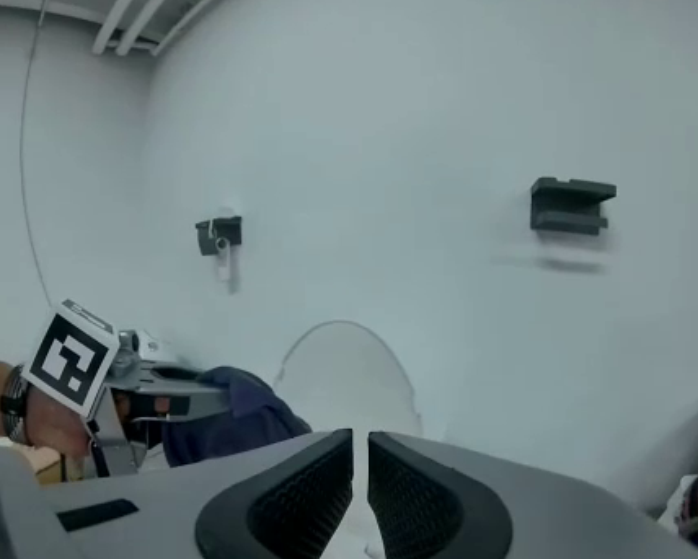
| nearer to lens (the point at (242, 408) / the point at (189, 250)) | the point at (242, 408) |
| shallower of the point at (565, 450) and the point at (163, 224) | the point at (565, 450) |
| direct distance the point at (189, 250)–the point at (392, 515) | 133.4 cm |
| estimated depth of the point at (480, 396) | 57.0 cm |
